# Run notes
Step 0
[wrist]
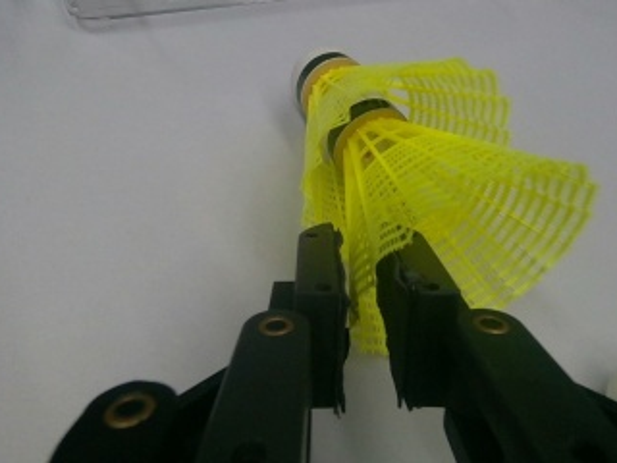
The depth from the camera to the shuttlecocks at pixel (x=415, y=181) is 88 millimetres.
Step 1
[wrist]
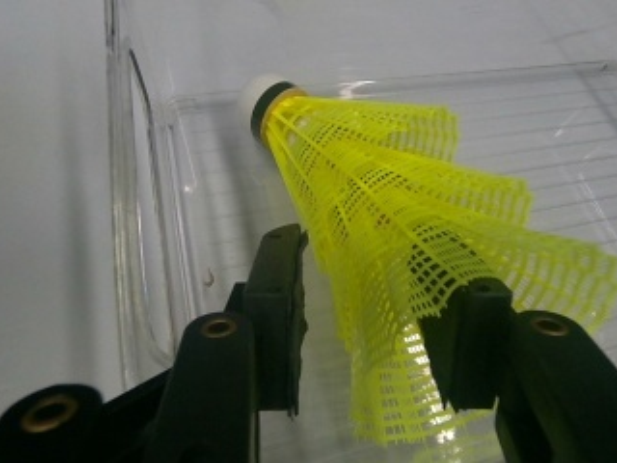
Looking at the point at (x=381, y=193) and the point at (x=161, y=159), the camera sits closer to the point at (x=381, y=193).
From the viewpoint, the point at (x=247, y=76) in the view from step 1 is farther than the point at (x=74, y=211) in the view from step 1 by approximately 38 millimetres.
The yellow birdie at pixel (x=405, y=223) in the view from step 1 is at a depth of 86 millimetres.
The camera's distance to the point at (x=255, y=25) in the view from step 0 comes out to 198 millimetres.
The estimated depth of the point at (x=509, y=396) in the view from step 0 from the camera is 53 millimetres.
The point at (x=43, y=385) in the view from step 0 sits 104 millimetres from the camera.
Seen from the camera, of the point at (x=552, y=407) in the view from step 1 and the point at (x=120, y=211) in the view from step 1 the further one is the point at (x=120, y=211) in the view from step 1.
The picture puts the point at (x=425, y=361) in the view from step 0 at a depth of 74 millimetres.
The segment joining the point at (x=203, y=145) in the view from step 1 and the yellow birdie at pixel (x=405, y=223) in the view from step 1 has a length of 118 millimetres.
